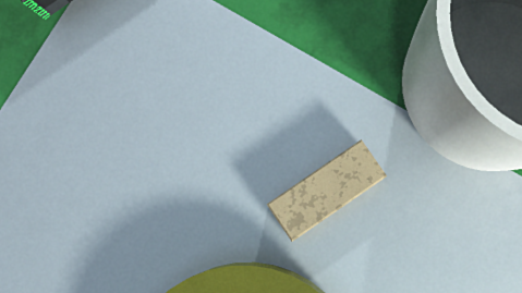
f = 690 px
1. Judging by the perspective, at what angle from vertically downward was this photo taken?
About 8°
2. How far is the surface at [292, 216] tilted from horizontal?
About 0°
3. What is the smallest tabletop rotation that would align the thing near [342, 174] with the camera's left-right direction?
About 34°
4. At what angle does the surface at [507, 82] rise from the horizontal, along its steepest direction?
About 0°
